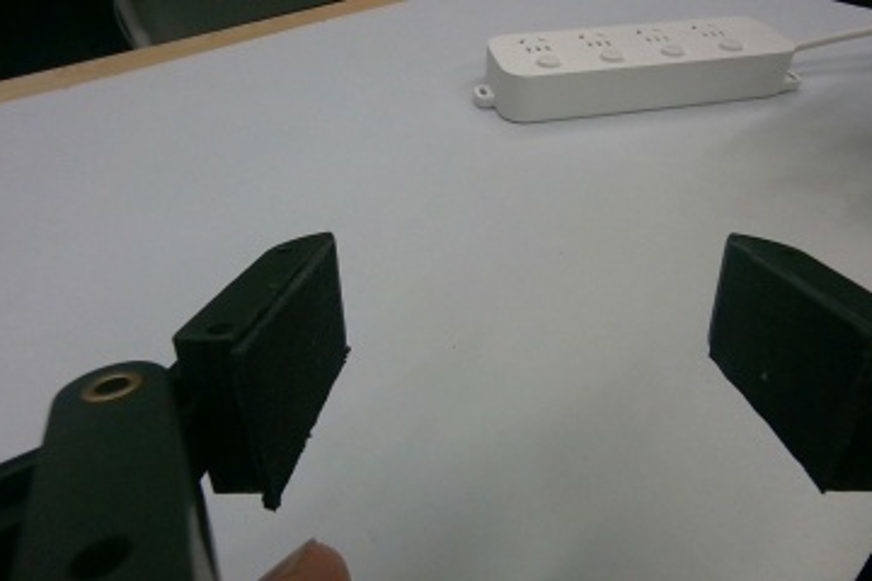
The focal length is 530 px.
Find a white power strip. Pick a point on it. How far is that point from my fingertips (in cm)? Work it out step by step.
Where the fingertips would meet: at (515, 268), depth: about 10.8 cm
White power strip: at (618, 68), depth: about 32.1 cm
Forward = object depth - fingertip depth = 32.1 - 10.8 = 21.3 cm
Right of the fingertips: about 7.3 cm
Down from the fingertips: about -13.2 cm
Total distance = sqrt(forward^2 + right^2 + down^2) = sqrt(21.3^2 + 7.3^2 + (-13.2)^2) = 26.1 cm
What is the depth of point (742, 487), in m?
0.167
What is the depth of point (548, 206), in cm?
27.4
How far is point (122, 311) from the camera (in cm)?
22.4
